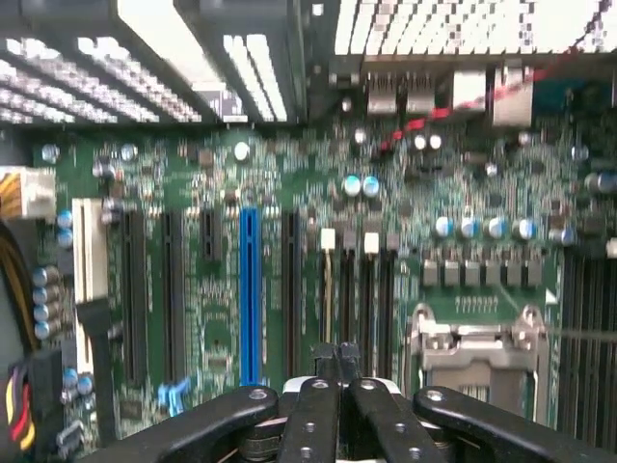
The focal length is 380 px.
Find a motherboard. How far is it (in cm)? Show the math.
Location: (232, 248)
Edge pixels: (34, 292), (561, 265)
Size in pixels = sqrt((561 - 34)^2 + (292 - 265)^2) = 528 px
True size: about 27.1 cm
Depth = focal length * true size / size in pixels = 380 * 27.1 / 528 = 19.5 cm
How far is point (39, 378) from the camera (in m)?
0.184
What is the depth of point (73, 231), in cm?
18.4
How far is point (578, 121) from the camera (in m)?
0.189
